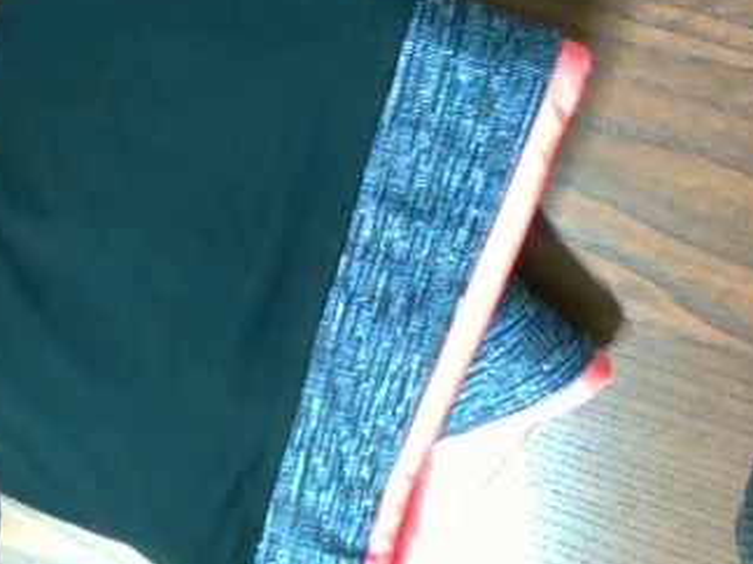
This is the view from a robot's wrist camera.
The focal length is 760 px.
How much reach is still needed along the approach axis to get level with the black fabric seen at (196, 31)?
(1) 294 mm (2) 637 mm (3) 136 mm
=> 3
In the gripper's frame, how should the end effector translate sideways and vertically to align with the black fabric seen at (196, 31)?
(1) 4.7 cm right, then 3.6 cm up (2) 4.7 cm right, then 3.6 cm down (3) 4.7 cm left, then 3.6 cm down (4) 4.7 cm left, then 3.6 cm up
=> 4
